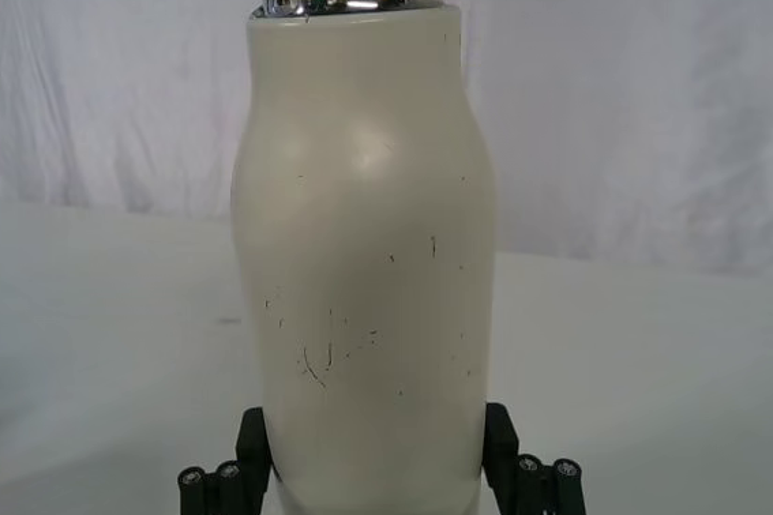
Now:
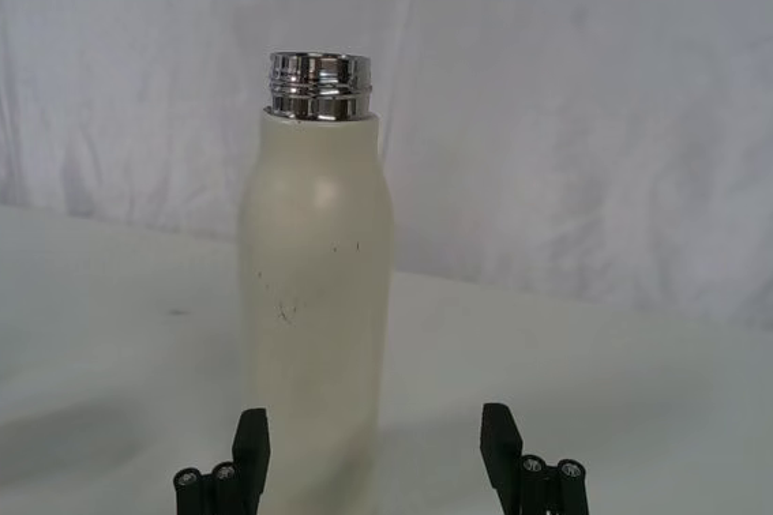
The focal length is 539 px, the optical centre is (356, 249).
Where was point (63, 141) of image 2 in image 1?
[112, 130]
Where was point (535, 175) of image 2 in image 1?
[663, 115]
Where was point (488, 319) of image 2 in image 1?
[611, 308]
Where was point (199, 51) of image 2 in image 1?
[238, 10]
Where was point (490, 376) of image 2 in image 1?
[623, 392]
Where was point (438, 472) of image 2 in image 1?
out of view
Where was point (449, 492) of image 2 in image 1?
out of view
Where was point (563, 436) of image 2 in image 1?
[750, 490]
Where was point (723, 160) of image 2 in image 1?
out of view
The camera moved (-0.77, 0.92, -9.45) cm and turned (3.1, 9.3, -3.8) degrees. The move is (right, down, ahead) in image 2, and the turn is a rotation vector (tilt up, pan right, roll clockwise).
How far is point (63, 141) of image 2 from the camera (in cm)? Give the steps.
Match in image 1: (112, 130)
Lens distortion: small
With the camera's turn undone = (112, 130) rotated by (-3.1, -9.3, 3.8) degrees = (10, 131)
Disparity in x = 10 - 63 = -53 px
Pixels from centre = 10 - 356 = -346 px
Depth = (focal length * move right - pixels from centre * move ahead) / disparity = (539 * (-0.77) - (-346) * (-9.45)) / (-53) = (-415.03 - 3269.7) / (-53) = -3684.73 / (-53) = 69.5 cm
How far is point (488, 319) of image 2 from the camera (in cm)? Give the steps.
Match in image 1: (611, 308)
Lens distortion: small
With the camera's turn undone = (611, 308) rotated by (-3.1, -9.3, 3.8) degrees = (507, 347)
Disparity in y = 347 - 319 = 28 px
Pixels from centre = 347 - 249 = 98 px
Depth = (focal length * move down - pixels from centre * move ahead) / disparity = (539 * 0.92 - 98 * (-9.45)) / 28 = (495.88 - (-926.1)) / 28 = 1421.98 / 28 = 50.8 cm
